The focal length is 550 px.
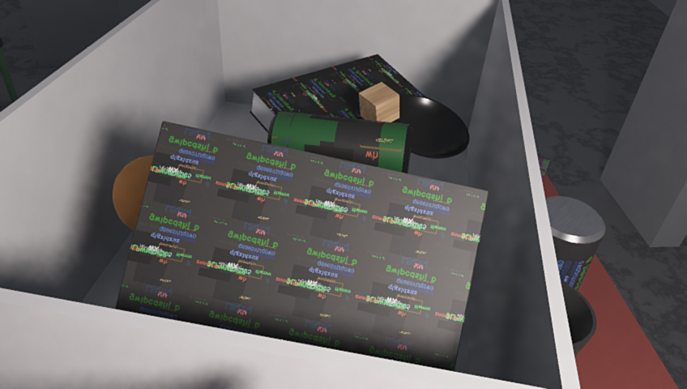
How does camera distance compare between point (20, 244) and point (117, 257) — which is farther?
point (117, 257)

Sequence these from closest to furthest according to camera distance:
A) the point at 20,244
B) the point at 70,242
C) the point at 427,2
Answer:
1. the point at 20,244
2. the point at 70,242
3. the point at 427,2

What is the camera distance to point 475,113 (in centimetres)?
78.4

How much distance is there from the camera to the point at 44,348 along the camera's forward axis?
0.296 meters

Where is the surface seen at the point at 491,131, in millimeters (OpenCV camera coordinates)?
(161, -69, 604)

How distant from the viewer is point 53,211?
19.02 inches

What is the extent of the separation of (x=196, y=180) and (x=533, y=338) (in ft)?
0.739

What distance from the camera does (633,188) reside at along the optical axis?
2165mm

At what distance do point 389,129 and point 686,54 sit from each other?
181.8cm

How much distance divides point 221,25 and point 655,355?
68.3cm

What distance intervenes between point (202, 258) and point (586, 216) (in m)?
0.357

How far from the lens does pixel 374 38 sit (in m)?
0.777

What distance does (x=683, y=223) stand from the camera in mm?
2006

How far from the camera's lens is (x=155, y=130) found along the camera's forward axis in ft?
2.144

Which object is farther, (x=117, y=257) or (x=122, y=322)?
(x=117, y=257)

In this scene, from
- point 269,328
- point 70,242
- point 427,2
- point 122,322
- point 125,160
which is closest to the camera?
point 122,322

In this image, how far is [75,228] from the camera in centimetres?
52.1

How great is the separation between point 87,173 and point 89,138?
0.033 metres

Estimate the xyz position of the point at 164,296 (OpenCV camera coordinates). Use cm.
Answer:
(-11.1, 6.3, 34.5)

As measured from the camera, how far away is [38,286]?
479mm

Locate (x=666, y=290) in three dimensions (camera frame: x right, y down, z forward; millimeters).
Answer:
(1112, 331, 1904)

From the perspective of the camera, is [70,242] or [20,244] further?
[70,242]

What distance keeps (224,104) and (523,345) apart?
659mm
